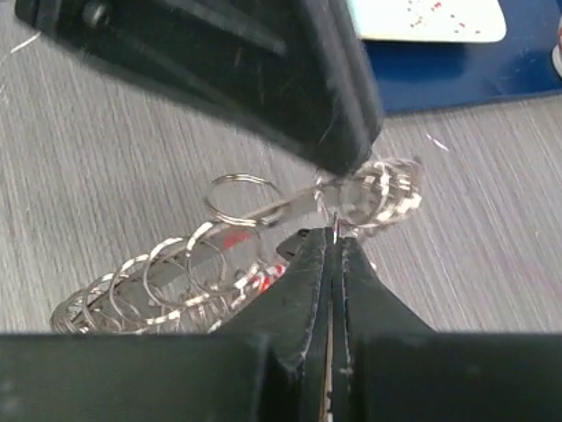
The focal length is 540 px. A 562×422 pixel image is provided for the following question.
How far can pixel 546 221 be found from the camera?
1.387ft

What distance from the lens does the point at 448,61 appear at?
0.447 metres

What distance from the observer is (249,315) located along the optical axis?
90 mm

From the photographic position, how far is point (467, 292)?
1.228 feet

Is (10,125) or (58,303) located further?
(10,125)

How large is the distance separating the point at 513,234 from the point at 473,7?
209 millimetres

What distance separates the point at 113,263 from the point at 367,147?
20.5 cm

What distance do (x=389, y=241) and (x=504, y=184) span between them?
5.04 inches

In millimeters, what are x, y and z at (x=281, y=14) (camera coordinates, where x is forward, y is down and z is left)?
(121, -45, 0)

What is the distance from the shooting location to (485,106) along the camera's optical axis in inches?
17.58

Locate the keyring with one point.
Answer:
[162, 279]

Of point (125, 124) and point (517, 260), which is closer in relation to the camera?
point (125, 124)

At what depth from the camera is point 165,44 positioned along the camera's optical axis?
0.132 metres

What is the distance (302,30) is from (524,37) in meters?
0.457

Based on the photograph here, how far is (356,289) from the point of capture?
10.0cm

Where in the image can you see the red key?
[237, 246]

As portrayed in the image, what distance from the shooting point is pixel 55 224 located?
302mm

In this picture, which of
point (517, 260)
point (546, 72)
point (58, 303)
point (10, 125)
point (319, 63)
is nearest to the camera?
point (319, 63)

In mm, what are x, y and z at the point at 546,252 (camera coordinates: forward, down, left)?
(412, 33, -212)
